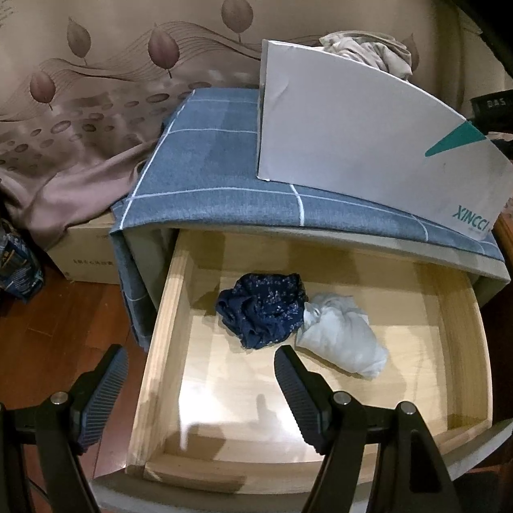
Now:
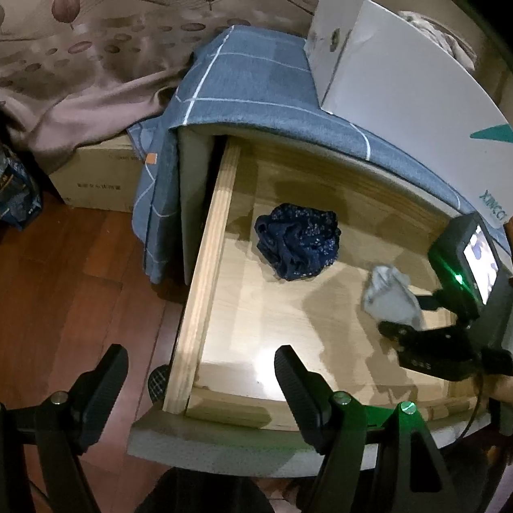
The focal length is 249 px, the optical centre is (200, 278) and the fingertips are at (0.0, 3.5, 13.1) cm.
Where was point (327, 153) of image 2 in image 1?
[256, 229]
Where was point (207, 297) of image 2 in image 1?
[158, 381]
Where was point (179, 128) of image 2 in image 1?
[119, 231]
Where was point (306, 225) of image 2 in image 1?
[266, 294]
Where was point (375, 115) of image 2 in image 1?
[313, 168]
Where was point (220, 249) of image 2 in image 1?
[170, 336]
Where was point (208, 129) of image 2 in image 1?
[143, 228]
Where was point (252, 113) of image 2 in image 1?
[175, 208]
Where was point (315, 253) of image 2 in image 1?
[278, 320]
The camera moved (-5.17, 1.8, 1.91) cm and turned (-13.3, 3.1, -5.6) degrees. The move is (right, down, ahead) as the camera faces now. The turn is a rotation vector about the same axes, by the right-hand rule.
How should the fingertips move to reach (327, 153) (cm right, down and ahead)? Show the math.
In image 1: (256, 229)
Lens distortion: too large to triangulate
Depth by eye ≈ 13.8 cm
Right of the camera ≈ 8.7 cm
Down from the camera ≈ -8.6 cm
Offset = (right, down, depth) - fingertips = (8.7, -8.6, 13.8) - (0.0, 3.5, 13.1) = (8.7, -12.1, 0.7) cm
If I closed now, would that point be between the fingertips? no
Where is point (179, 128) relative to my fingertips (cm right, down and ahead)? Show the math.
In image 1: (119, 231)
Lens distortion: large, but it has little effect on this depth
Corrected for the turn = (119, 231) rotated by (13.3, -3.1, 5.6) degrees = (105, 156)
Disparity in x = 105 - 179 = -74 px
Pixels from centre = 105 - 200 = -95 px
Depth = (focal length × move right - pixels from centre × move ahead) / disparity = (249 × (-5.17) - (-95) × 1.91) / (-74) = (-1287.33 - (-181.45)) / (-74) = -1105.88 / (-74) = 14.9 cm
Right of the camera ≈ -1.5 cm
Down from the camera ≈ -10.3 cm
Offset = (right, down, depth) - fingertips = (-1.5, -10.3, 14.9) - (0.0, 3.5, 13.1) = (-1.5, -13.8, 1.8) cm
If I closed now, would that point be between the fingertips? no
